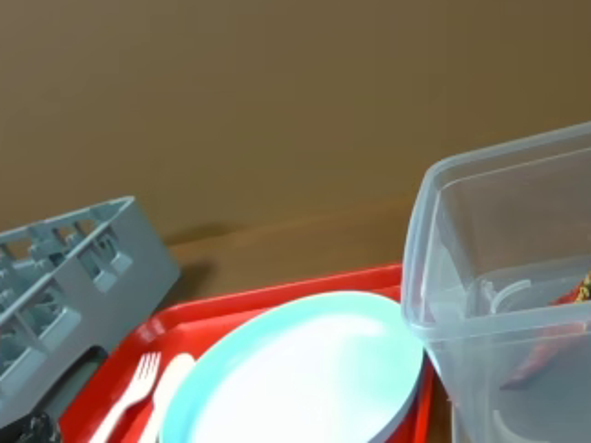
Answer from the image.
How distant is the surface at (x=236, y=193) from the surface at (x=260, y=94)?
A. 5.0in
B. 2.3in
A

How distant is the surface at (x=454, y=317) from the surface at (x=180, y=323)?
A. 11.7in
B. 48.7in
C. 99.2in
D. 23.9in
A

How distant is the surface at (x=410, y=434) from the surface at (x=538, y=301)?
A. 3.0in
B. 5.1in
B

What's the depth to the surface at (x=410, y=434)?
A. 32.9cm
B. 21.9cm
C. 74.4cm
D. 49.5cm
A

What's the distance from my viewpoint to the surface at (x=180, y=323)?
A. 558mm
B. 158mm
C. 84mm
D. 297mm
A

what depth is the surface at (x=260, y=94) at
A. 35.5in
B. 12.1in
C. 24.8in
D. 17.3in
C

